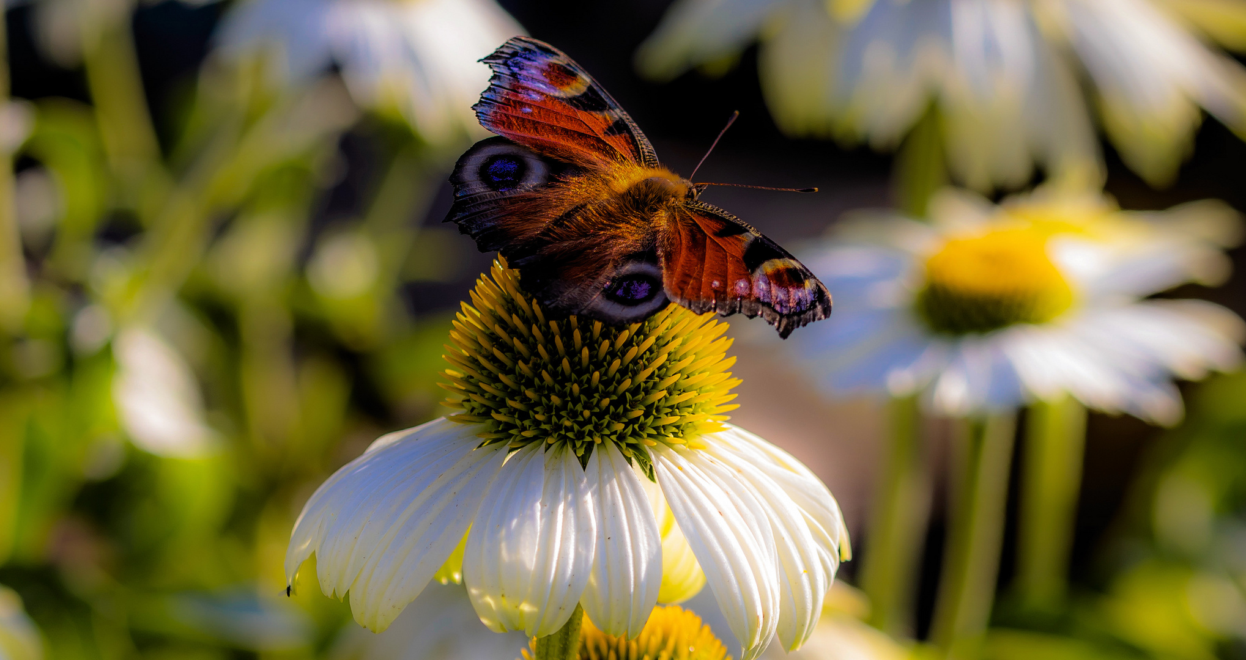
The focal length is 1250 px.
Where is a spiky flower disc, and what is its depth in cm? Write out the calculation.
Position in the image: (585, 375)
Opposite edges: (445, 355), (734, 395)
Size in pixels = sqrt((734 - 445)**2 + (395 - 355)**2) = 292 px
True size ~ 3.7 cm
Distance from the camera = focal length * true size / size in pixels = 1250 * 3.7 / 292 = 15.8 cm
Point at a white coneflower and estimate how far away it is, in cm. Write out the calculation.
Position in the image: (580, 484)
Opposite edges: (330, 480), (834, 500)
Size in pixels = sqrt((834 - 330)**2 + (500 - 480)**2) = 504 px
True size ~ 6.1 cm
Distance from the camera = focal length * true size / size in pixels = 1250 * 6.1 / 504 = 15.1 cm
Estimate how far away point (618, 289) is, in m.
0.147
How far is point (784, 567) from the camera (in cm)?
14.7
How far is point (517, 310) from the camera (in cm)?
16.3
